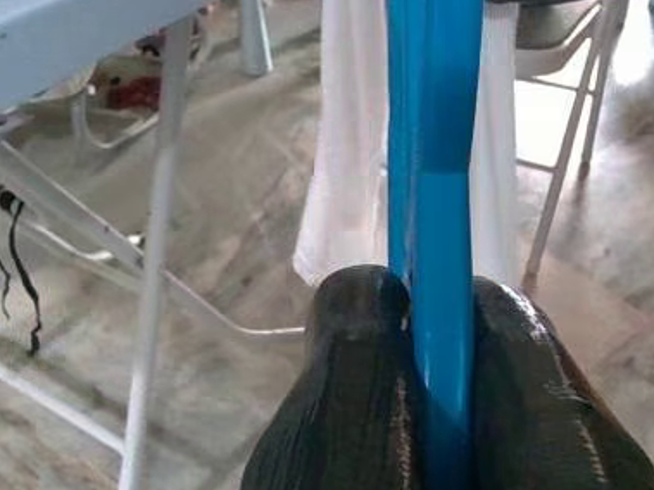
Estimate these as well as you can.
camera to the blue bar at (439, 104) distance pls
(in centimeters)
Around 7.5 cm.
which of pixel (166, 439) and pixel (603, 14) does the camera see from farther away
Pixel (603, 14) is deeper.
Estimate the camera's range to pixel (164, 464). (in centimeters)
100.2 cm from the camera.
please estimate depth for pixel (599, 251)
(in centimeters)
Approximately 131.5 cm.
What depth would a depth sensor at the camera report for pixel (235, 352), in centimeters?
Roughly 116.0 cm from the viewpoint.
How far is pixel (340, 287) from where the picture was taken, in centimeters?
Close to 8.9 cm.
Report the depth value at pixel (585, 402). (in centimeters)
Depth: 6.5 cm.
